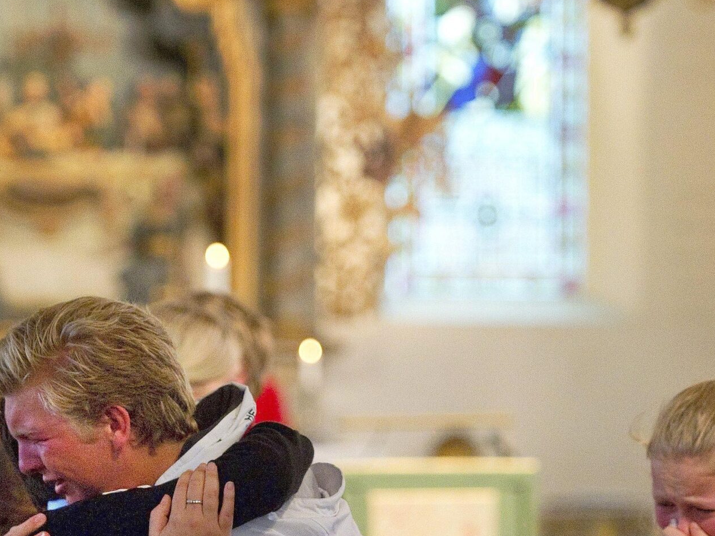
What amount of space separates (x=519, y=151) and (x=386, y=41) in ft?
8.21

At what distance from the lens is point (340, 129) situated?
72.6ft

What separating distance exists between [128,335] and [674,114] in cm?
2024

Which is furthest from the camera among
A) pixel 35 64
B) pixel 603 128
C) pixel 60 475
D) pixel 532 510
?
pixel 603 128

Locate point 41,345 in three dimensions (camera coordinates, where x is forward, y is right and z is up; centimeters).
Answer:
(437, -39, -10)

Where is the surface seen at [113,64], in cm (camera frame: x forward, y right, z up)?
(2129, -148, 123)

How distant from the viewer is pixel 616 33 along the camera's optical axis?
24.6 meters

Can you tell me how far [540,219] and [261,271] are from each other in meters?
4.38

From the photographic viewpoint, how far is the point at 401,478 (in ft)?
51.9

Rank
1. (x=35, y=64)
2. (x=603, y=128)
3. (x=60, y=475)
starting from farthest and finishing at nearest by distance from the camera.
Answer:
(x=603, y=128)
(x=35, y=64)
(x=60, y=475)

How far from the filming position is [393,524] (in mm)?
15736

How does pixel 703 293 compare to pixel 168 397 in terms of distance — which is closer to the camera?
pixel 168 397

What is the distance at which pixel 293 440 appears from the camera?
4.47m

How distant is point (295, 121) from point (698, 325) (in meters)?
4.54

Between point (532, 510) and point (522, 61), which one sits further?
point (522, 61)

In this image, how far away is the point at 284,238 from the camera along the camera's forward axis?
21.0 meters

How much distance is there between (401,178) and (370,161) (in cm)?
109

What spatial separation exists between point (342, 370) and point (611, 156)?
9.40ft

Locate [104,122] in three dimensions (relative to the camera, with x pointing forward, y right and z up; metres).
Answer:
(21.16, -1.52, 0.88)

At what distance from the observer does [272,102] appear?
21.3m

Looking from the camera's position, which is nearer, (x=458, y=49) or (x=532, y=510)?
(x=532, y=510)

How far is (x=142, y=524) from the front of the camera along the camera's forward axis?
4222mm

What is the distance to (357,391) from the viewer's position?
23.3 m
